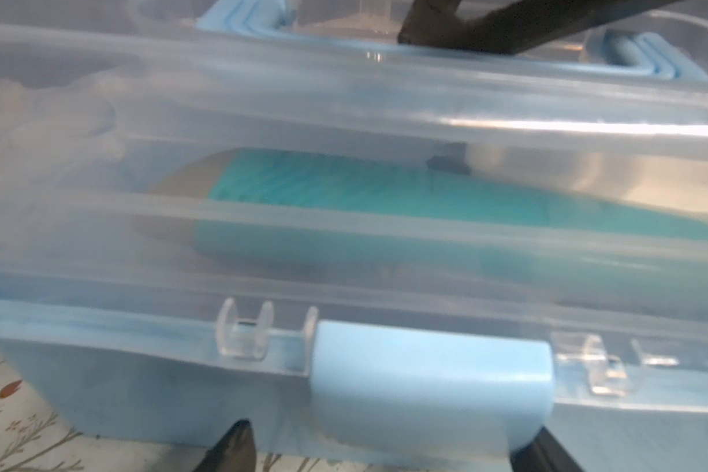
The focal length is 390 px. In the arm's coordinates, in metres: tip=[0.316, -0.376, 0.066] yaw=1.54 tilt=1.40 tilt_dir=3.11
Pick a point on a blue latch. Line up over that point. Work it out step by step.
Blue latch: at (428, 386)
Spot straight below the gripper: (381, 443)
Error right in the picture: about 0.008 m
Error up in the picture: about -0.002 m
Picture right, in the arm's axes = (cos(yaw), sin(yaw)) = (cos(1.54), sin(1.54)) = (0.031, 1.000)
Picture up, in the arm's axes = (-sin(yaw), cos(yaw)) = (-1.000, 0.031)
Move = error right * picture right + error up * picture up = 0.008 * (0.031, 1.000) + (-0.002) * (-1.000, 0.031) = (0.002, 0.008) m
Goal = tip + move = (0.316, -0.376) + (0.002, 0.008) = (0.318, -0.368) m
Distance to move = sqrt(0.002^2 + 0.008^2) = 0.008 m
Already lined up (within 0.02 m)? 0.008 < 0.02, so yes
